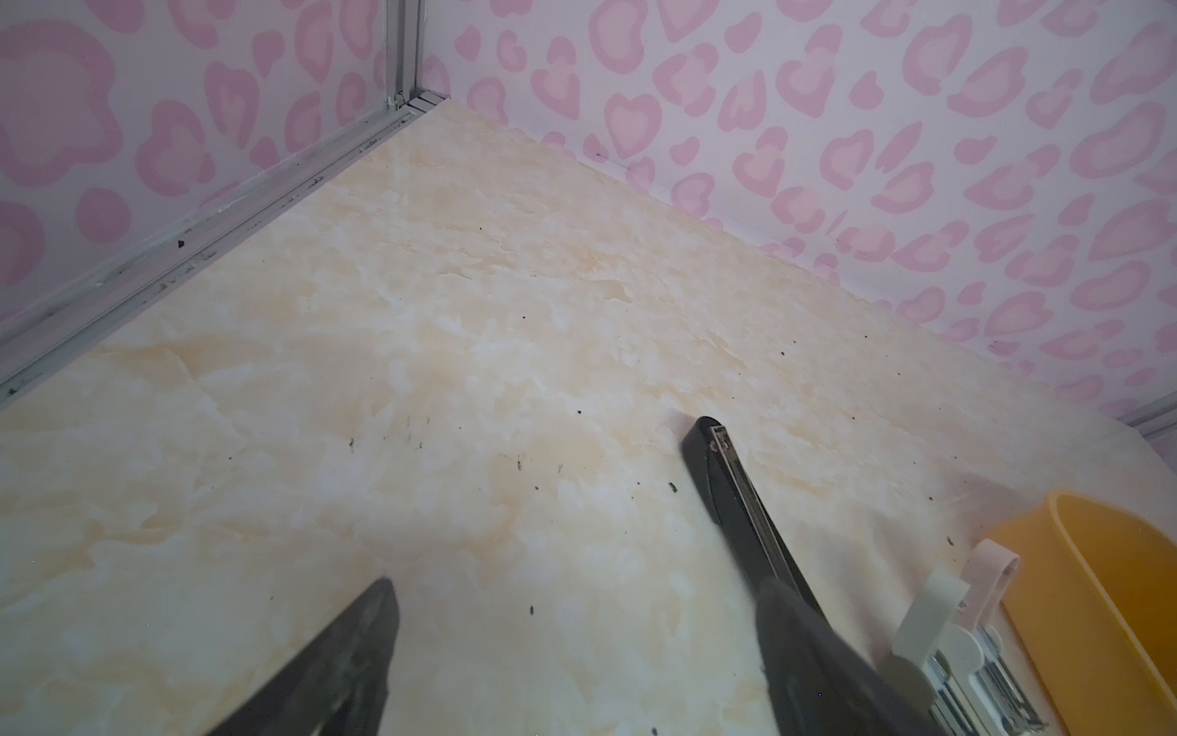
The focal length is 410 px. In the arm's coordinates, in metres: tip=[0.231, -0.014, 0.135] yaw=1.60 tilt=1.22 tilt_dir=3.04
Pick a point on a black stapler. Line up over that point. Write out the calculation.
Black stapler: at (733, 484)
Where the gripper would land: (471, 684)
Error right in the picture ≈ 0.148 m
Error up in the picture ≈ 0.100 m
Picture right, in the arm's axes = (cos(yaw), sin(yaw)) = (cos(1.60), sin(1.60)) = (-0.029, 1.000)
Picture up, in the arm's axes = (-sin(yaw), cos(yaw)) = (-1.000, -0.029)
Move = error right * picture right + error up * picture up = 0.148 * (-0.029, 1.000) + 0.100 * (-1.000, -0.029) = (-0.104, 0.145) m
Goal = tip + move = (0.231, -0.014) + (-0.104, 0.145) = (0.127, 0.131) m
Length of the move = sqrt((-0.104)^2 + 0.145^2) = 0.178 m
Lined up before the move (within 0.02 m)? 0.178 >= 0.02, so no
